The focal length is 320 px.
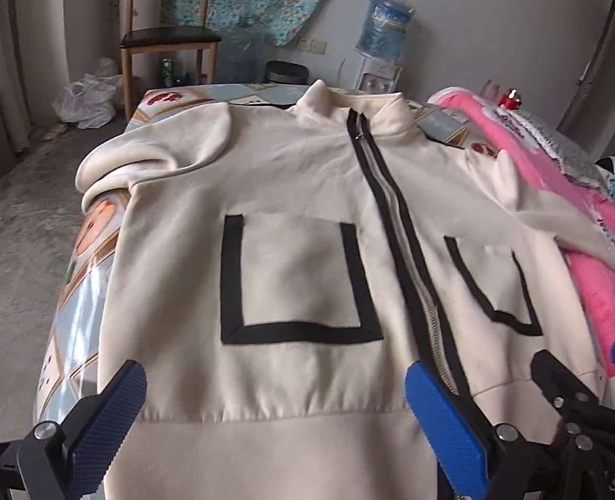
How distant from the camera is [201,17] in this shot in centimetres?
116.9

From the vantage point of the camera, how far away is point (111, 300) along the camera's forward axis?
0.609ft

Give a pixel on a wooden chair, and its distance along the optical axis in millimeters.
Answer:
[168, 35], 985 millimeters

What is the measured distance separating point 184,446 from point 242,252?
14.6 cm

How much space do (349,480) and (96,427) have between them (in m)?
0.148

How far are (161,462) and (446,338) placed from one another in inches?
8.77

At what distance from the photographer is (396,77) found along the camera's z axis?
65.64 inches

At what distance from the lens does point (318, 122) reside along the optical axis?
44.5 centimetres

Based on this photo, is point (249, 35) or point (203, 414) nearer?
point (203, 414)

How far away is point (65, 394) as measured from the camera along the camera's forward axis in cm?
15.0

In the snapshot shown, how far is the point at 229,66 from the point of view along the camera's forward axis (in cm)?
151.7

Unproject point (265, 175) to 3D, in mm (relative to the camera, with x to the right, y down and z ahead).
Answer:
(-42, -77, 320)

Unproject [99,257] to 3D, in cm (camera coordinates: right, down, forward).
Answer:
(-17.1, 0.4, 22.5)

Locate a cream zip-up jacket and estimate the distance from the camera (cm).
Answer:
(298, 259), 24.5 cm

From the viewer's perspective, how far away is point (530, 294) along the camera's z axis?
294 mm

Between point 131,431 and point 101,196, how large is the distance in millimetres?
245

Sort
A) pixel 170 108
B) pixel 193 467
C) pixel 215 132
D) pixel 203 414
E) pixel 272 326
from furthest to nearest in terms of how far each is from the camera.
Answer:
pixel 170 108
pixel 215 132
pixel 272 326
pixel 203 414
pixel 193 467

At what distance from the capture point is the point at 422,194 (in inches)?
14.60

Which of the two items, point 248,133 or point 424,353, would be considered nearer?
point 424,353
